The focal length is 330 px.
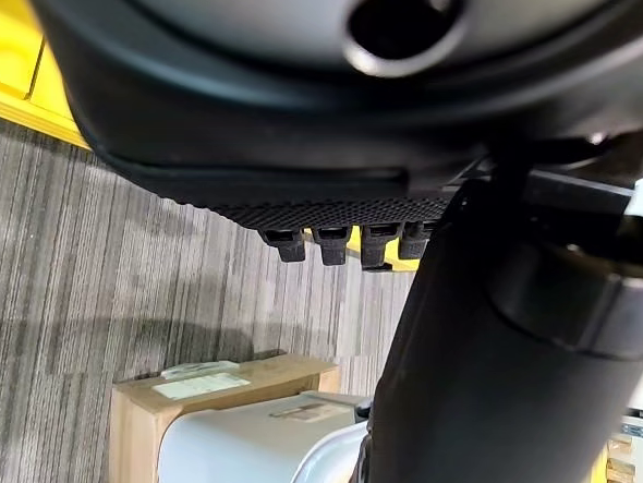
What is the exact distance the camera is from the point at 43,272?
511 millimetres

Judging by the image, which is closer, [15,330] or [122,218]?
[15,330]

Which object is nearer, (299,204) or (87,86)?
(87,86)

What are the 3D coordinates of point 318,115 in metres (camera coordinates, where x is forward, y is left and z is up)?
(0.050, 0.001, 0.019)

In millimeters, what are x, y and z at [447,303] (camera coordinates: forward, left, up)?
(61, -24, -12)

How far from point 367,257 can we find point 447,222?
0.11m

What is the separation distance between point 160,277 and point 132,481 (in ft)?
1.06

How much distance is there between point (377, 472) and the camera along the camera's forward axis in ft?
0.26

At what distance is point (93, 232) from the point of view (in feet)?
1.83

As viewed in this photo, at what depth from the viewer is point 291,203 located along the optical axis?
8.3 cm

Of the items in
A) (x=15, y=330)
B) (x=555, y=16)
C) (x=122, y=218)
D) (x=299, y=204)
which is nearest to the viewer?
(x=555, y=16)

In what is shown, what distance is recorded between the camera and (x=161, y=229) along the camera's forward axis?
0.64m

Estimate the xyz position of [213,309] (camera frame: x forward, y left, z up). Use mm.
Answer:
(709, 234, -147)

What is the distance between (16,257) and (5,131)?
0.18 meters

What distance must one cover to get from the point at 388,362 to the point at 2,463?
0.67 meters

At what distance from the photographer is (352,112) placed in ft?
0.16

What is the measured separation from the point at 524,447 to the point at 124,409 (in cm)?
59.6

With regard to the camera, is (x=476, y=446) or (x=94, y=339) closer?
(x=476, y=446)

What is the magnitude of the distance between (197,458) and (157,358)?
0.30 m

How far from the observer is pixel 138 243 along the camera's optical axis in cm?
60.8

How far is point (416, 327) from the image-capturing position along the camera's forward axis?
0.223 ft

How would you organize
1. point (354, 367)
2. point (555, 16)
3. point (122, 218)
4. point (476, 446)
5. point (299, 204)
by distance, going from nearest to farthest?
point (555, 16) → point (476, 446) → point (299, 204) → point (122, 218) → point (354, 367)

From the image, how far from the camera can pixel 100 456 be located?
54.7 centimetres
